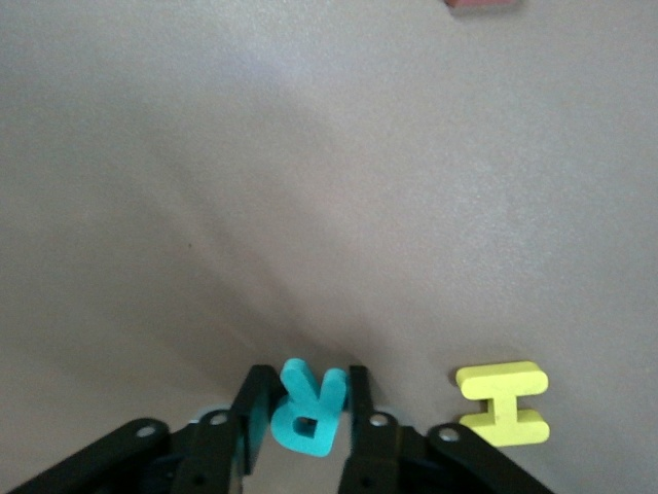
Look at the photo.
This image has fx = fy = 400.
[request] Pixel column 325, row 466 — depth in cm? Format: JSON
[reply] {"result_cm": 16.2}
[request] Which sits further from the lens, pixel column 27, row 391 or pixel column 253, row 104? Format: JSON
[reply] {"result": "pixel column 27, row 391"}
[request] how far away is pixel column 287, row 156 from pixel column 452, row 141
Use cm. Format: JSON
[reply] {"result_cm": 5.8}
[request] What is the depth value of pixel column 452, row 141 in cm? Format: JSON
[reply] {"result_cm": 13.8}
[request] Does pixel column 404, row 291 sit beyond the 6.4 cm mark from the camera? Format: JSON
[reply] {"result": true}
